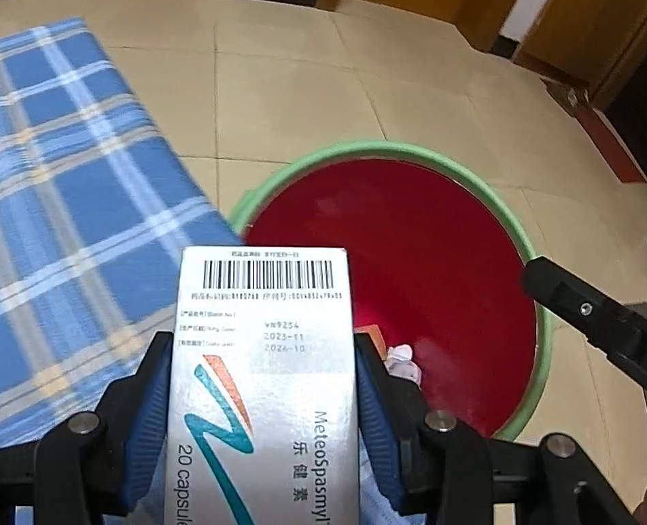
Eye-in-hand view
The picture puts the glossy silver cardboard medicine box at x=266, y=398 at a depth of 3.9 inches.
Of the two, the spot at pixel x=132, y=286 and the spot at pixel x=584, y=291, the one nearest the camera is the spot at pixel x=584, y=291.
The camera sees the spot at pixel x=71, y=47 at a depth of 10.0 inches.
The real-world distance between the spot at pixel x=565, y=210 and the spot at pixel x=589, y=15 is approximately 52.3 inches.
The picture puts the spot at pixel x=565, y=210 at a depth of 53.2 inches.
